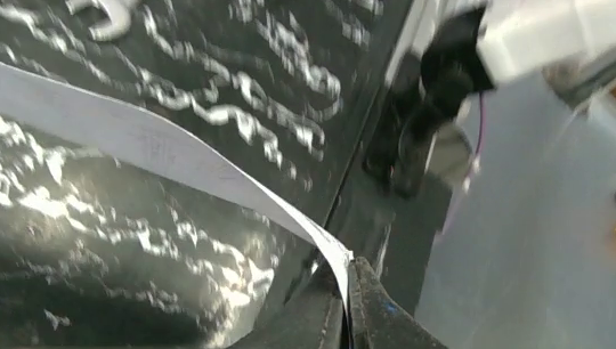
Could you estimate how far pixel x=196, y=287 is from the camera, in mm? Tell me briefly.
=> 397 millimetres or so.
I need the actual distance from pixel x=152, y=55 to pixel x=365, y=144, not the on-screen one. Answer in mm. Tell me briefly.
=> approx 228 millimetres
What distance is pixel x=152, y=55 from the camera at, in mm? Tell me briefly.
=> That's 463 millimetres.
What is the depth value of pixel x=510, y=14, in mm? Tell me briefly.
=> It's roughly 419 millimetres from the lens.
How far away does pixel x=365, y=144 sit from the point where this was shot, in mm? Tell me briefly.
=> It's roughly 538 millimetres from the lens.
